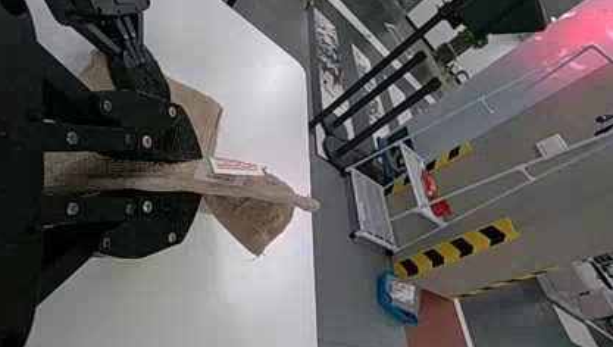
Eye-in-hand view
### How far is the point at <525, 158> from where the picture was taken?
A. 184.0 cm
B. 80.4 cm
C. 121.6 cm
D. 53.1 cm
A. 184.0 cm

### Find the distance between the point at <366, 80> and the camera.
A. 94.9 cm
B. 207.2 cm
B. 207.2 cm

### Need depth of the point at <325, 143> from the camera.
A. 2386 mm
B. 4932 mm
A. 2386 mm

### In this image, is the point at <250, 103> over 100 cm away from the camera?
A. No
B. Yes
A. No

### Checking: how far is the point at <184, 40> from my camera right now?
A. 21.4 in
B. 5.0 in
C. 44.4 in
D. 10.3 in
A. 21.4 in

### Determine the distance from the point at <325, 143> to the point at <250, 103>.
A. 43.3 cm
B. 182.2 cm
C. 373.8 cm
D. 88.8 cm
B. 182.2 cm

